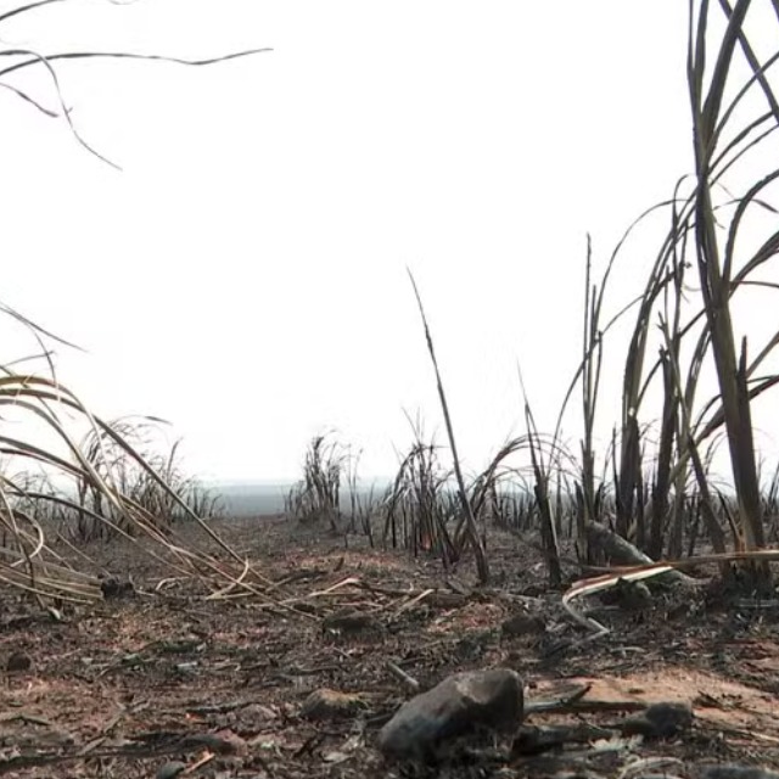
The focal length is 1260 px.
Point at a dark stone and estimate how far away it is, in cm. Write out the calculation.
Pixel: (453, 712)
Endpoints: (377, 743), (523, 684)
Apparent span = sqrt((523 - 377)^2 + (743 - 684)^2) = 157 px
Real span: about 12.0 cm
Depth = focal length * real span / apparent span = 1260 * 12.0 / 157 = 96.3 cm
